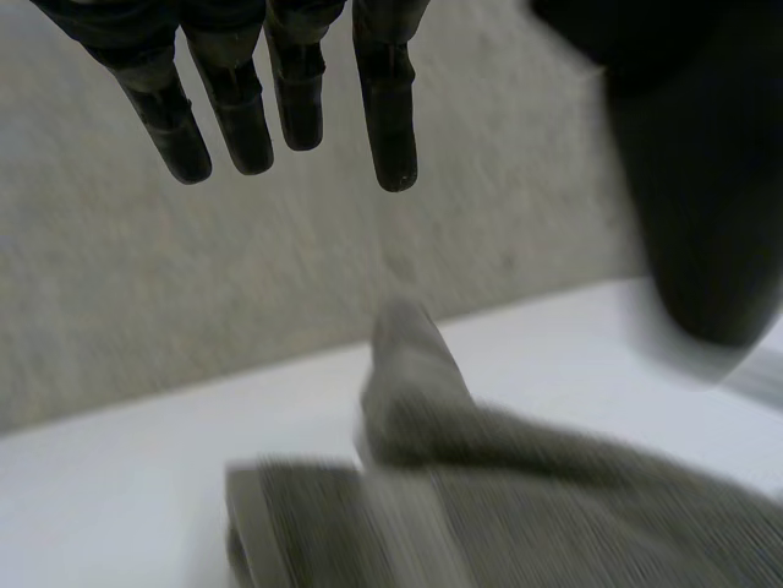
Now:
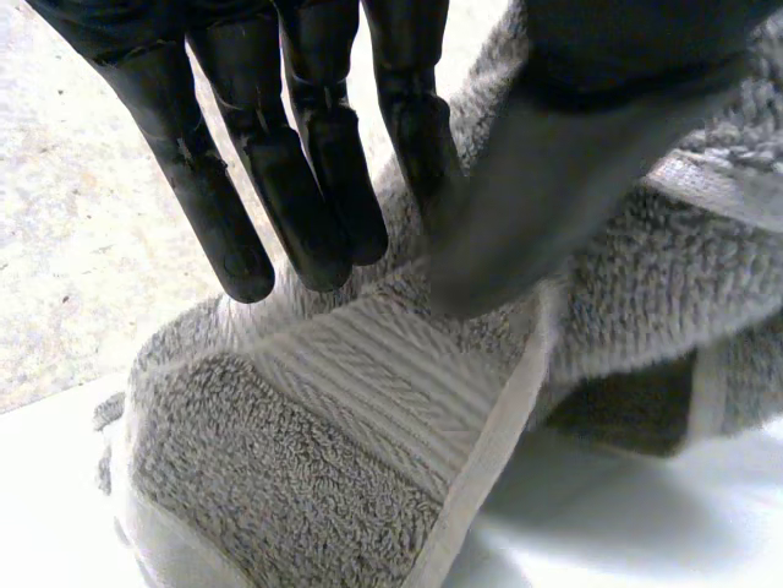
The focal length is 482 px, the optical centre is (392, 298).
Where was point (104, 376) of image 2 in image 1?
[255, 369]
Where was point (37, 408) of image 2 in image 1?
[206, 390]
